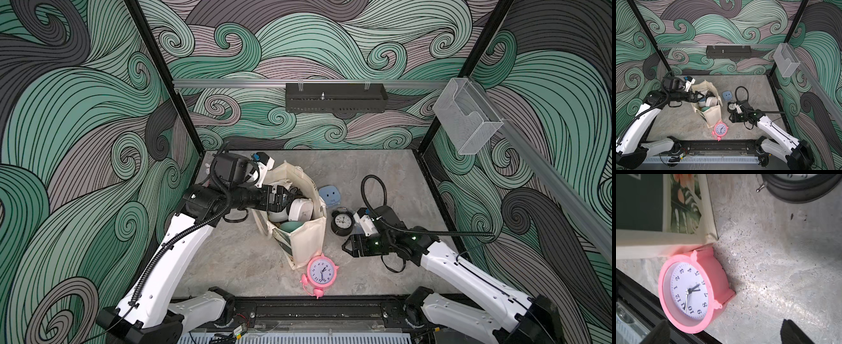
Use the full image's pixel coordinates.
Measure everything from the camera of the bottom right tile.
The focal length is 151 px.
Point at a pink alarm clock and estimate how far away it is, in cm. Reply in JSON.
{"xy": [690, 296], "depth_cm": 22.8}
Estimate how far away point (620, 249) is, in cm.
12.0
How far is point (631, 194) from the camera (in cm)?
12.8
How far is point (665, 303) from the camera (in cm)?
23.0
